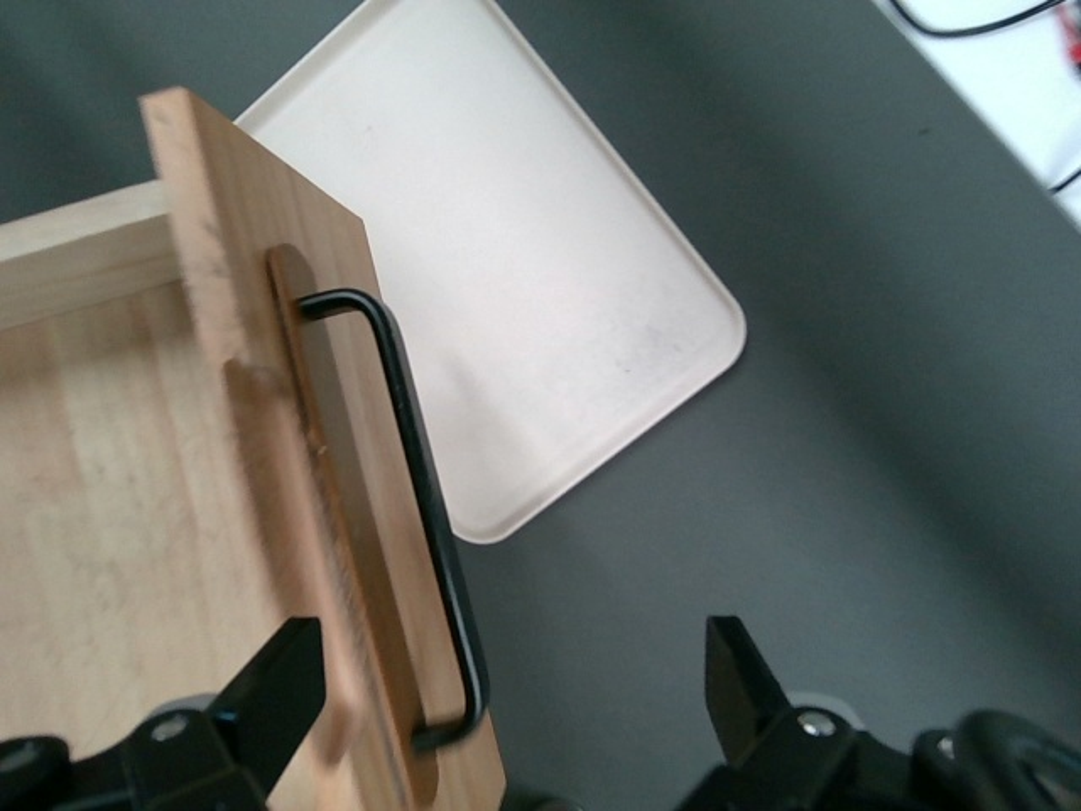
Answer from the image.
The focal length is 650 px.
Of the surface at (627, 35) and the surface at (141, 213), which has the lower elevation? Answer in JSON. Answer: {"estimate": "surface at (627, 35)"}
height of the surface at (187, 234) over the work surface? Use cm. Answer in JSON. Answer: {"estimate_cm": 30.5}
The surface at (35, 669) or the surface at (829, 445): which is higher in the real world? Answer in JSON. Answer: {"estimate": "surface at (35, 669)"}
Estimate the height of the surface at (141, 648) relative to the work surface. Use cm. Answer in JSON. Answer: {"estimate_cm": 23.2}
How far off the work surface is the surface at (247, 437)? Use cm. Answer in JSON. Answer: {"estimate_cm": 31.2}
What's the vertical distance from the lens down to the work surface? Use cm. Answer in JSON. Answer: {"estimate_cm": 48.9}
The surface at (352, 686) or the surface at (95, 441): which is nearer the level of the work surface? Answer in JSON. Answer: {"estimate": "surface at (95, 441)"}
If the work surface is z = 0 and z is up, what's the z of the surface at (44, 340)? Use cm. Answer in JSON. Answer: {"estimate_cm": 22.5}
